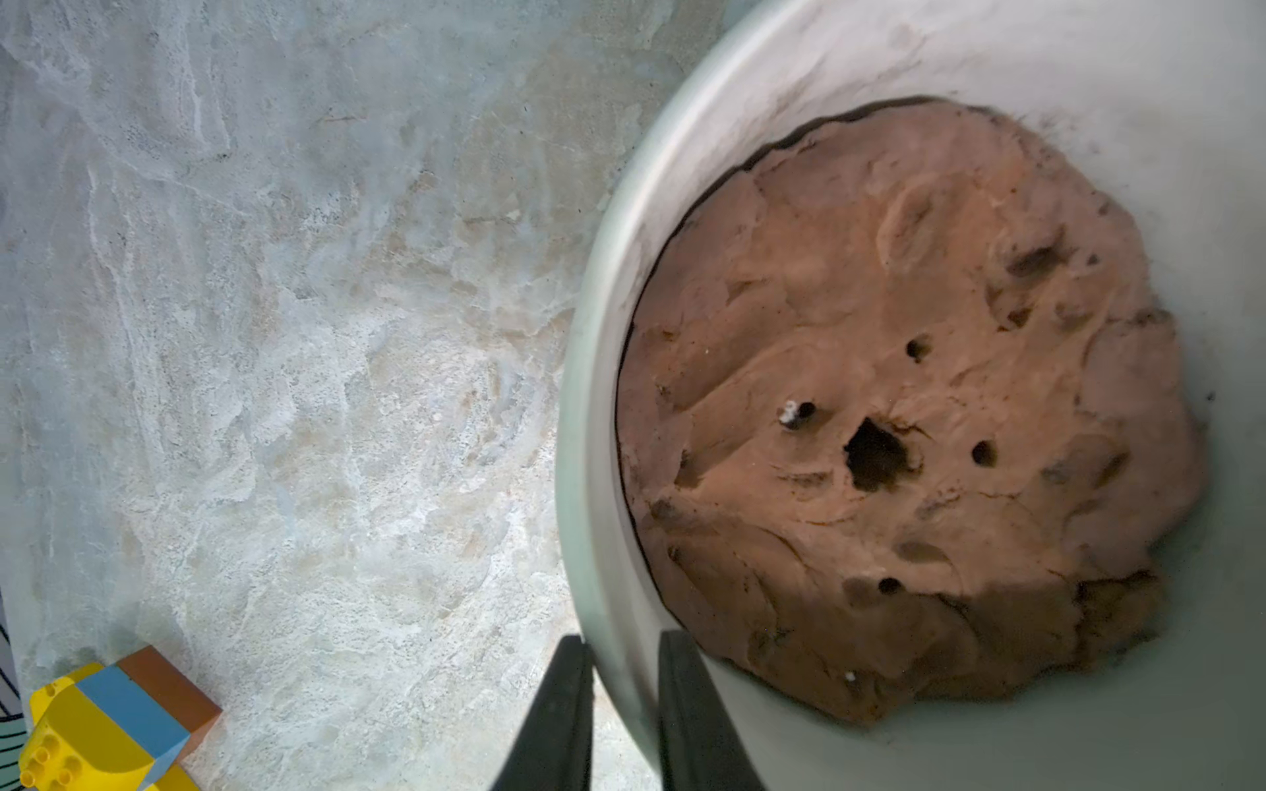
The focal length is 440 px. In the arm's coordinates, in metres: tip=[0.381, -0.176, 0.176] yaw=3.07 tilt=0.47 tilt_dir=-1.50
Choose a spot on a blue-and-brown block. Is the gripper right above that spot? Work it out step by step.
Blue-and-brown block: pixel (107, 687)
Spot straight below the gripper: (627, 651)
Offset right in the image ≈ -0.315 m
Offset up in the image ≈ -0.108 m
Image right, in the arm's axes = (cos(yaw), sin(yaw)) = (cos(3.07), sin(3.07)) = (-0.997, 0.072)
Image up, in the arm's axes = (-sin(yaw), cos(yaw)) = (-0.072, -0.997)
Move = offset right × image right + offset up × image up = -0.315 × (-0.997, 0.072) + (-0.108) × (-0.072, -0.997) = (0.322, 0.085) m
Target = tip + move = (0.381, -0.176) + (0.322, 0.085) = (0.703, -0.091) m
Distance to move = √(0.322² + 0.085²) = 0.333 m
Lined up (within 0.02 m)? 0.333 ≥ 0.02, so no
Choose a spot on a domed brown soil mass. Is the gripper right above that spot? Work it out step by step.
Domed brown soil mass: pixel (930, 586)
Spot straight below the gripper: (627, 651)
Offset right in the image ≈ 0.096 m
Offset up in the image ≈ -0.006 m (measured parallel to the ground, though from here the point appears above the landing spot)
Image right, in the arm's axes = (cos(yaw), sin(yaw)) = (cos(3.07), sin(3.07)) = (-0.997, 0.072)
Image up, in the arm's axes = (-sin(yaw), cos(yaw)) = (-0.072, -0.997)
Move = offset right × image right + offset up × image up = 0.096 × (-0.997, 0.072) + (-0.006) × (-0.072, -0.997) = (-0.095, 0.013) m
Target = tip + move = (0.381, -0.176) + (-0.095, 0.013) = (0.286, -0.163) m
Distance to move = √((-0.095)² + 0.013²) = 0.096 m
Lined up (within 0.02 m)? 0.096 ≥ 0.02, so no
